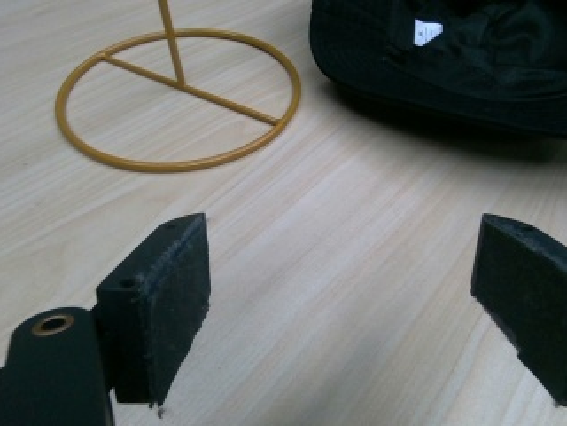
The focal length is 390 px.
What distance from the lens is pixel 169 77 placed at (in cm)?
28.3

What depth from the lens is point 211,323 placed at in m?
0.166

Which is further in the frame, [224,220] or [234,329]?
[224,220]

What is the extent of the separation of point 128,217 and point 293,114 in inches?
4.71

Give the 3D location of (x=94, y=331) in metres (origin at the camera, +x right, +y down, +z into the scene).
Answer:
(-0.031, 0.019, 0.065)

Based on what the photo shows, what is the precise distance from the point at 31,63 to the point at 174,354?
298mm

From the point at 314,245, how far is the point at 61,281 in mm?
117

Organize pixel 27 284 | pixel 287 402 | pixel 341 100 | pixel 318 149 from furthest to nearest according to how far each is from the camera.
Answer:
pixel 341 100 > pixel 318 149 > pixel 27 284 > pixel 287 402

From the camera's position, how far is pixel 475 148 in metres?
0.237

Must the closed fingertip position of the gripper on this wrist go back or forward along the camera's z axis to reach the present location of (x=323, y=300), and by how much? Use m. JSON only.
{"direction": "forward", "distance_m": 0.060}

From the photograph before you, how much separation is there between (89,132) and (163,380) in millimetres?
209

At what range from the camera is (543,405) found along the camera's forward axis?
5.66 inches

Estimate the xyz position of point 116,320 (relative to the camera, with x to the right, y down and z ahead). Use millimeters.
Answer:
(-29, 19, 68)

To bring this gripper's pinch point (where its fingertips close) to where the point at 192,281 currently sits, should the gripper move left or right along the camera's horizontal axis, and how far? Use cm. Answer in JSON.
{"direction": "left", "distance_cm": 3.8}

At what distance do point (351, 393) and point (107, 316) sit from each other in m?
0.111

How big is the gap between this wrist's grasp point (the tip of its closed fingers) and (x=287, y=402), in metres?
0.074

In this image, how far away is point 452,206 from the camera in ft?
0.677

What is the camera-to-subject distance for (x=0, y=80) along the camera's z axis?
275 mm

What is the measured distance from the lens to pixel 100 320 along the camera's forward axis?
0.069 metres

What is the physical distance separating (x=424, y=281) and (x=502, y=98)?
5.91 inches

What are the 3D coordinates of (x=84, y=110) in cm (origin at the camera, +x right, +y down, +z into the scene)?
(-12.8, -6.6, 25.5)

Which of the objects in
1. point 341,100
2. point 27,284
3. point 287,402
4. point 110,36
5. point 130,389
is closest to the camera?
point 130,389

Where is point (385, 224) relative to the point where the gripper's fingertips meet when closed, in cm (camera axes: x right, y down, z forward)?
(3.6, -0.2, 8.6)

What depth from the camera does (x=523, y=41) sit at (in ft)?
0.929

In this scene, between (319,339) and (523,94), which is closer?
(319,339)

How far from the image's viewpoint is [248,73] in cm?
28.4
